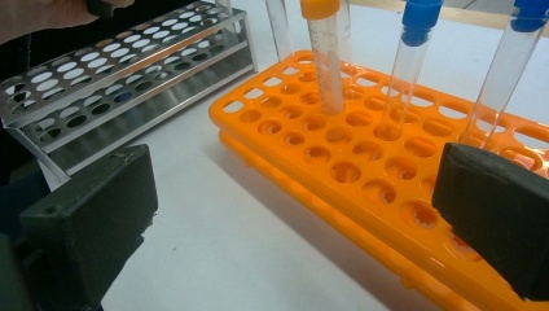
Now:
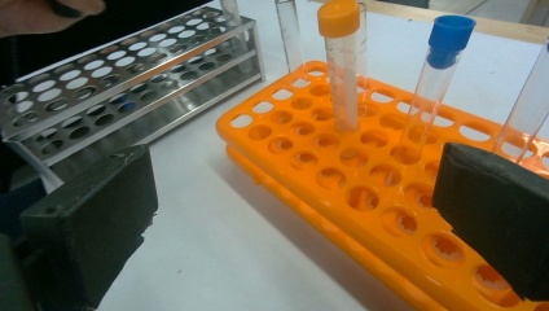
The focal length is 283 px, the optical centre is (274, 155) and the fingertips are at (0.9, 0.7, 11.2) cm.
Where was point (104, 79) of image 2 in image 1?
[101, 71]
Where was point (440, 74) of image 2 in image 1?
[414, 52]
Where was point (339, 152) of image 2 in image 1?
[326, 132]
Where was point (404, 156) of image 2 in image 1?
[386, 133]
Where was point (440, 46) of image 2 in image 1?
[413, 24]
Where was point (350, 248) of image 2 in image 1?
[337, 222]
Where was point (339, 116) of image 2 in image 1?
[325, 99]
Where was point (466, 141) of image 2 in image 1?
[445, 120]
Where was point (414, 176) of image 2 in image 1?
[395, 151]
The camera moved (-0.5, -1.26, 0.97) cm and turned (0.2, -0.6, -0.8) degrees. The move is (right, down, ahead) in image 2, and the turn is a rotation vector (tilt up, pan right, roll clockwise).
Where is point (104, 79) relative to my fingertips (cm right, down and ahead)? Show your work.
Same point in image 1: (101, 71)
Lens distortion: small
Corrected for the turn = (101, 71) rotated by (-0.2, 0.6, 0.8) degrees = (106, 70)
Disparity in y = 70 - 79 = -9 px, too small to triangulate
Depth ≈ 25.3 cm
Right of the camera ≈ -15.4 cm
Down from the camera ≈ -6.8 cm
From the fingertips = (right, down, depth) - fingertips = (-15.4, -6.8, 25.3) - (0.9, 0.7, 11.2) = (-16.3, -7.5, 14.1) cm
Between the fingers? no
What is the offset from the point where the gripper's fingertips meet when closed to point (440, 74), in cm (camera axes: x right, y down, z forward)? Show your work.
Same point in image 1: (414, 52)
Lens distortion: small
Corrected for the turn = (414, 52) rotated by (-0.2, 0.6, 0.8) degrees = (419, 55)
Disparity in x = 419 - 440 = -21 px
Pixels from centre = 419 - 274 = 145 px
Depth = (focal length · move right - pixels from centre · move ahead) / disparity = (283 · (-0.5) - 145 · 0.97) / (-21) = (-141.5 - 140.65) / (-21) = -282.15 / (-21) = 13.4 cm
Right of the camera ≈ 8.0 cm
Down from the camera ≈ -3.9 cm
From the fingertips = (right, down, depth) - fingertips = (8.0, -3.9, 13.4) - (0.9, 0.7, 11.2) = (7.1, -4.6, 2.2) cm
Between the fingers? no
